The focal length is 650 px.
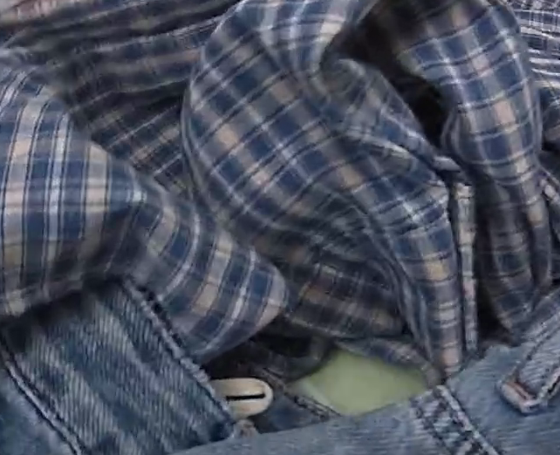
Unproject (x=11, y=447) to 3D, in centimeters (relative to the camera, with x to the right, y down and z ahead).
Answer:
(-6.6, 5.4, 14.5)

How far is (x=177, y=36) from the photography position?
199 mm

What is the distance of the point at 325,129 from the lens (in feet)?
0.50

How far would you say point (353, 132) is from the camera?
0.462 ft

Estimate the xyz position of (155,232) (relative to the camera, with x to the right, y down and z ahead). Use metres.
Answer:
(-0.028, 0.001, 0.147)

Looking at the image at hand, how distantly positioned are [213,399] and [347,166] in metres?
0.07

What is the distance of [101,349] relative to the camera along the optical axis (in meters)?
0.15

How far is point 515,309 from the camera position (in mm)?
165

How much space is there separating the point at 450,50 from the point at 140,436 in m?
0.12

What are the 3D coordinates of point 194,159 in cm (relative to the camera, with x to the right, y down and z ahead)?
(-2.1, -1.7, 16.6)

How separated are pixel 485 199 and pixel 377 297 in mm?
46

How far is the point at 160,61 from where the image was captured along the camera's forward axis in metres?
0.20

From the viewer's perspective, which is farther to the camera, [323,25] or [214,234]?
[214,234]

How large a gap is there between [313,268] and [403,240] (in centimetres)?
3.3

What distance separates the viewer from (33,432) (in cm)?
14.7

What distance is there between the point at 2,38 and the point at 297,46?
108 millimetres

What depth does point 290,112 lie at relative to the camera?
0.506ft

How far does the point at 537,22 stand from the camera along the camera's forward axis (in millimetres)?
286

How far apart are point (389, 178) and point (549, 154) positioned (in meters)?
0.08
